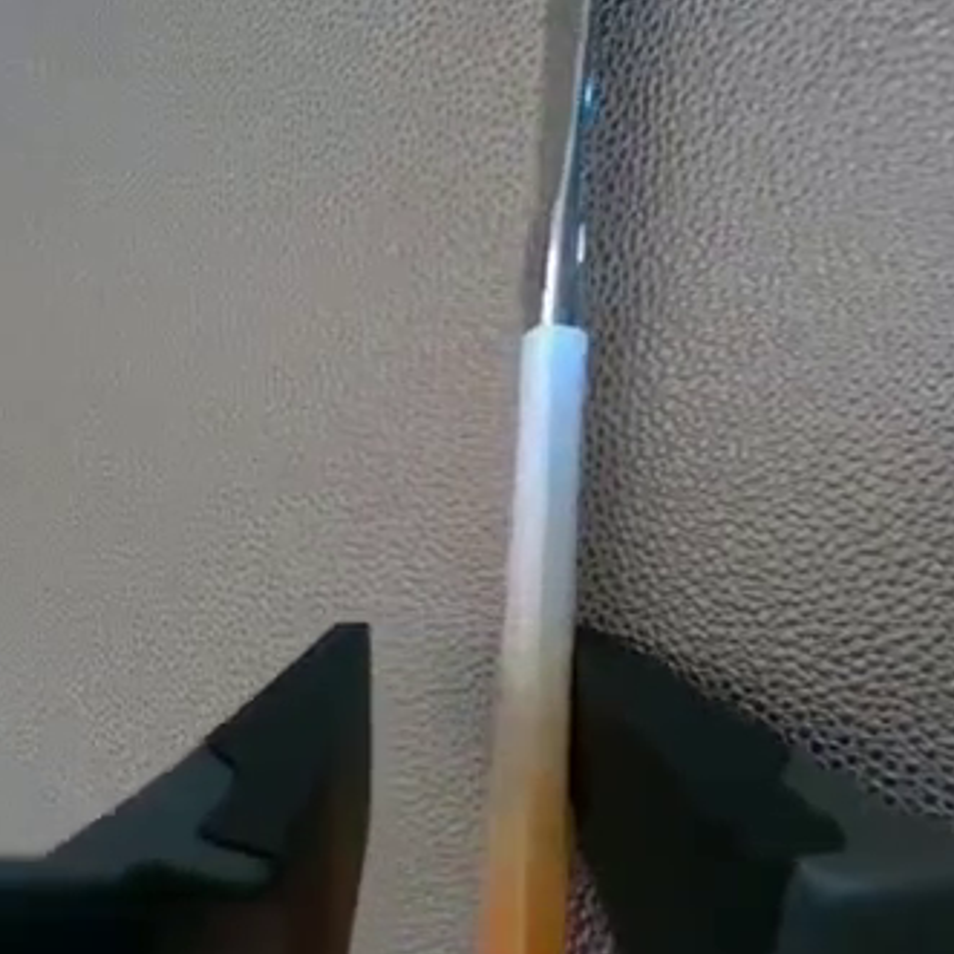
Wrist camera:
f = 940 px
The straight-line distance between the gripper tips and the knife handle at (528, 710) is 12 mm.
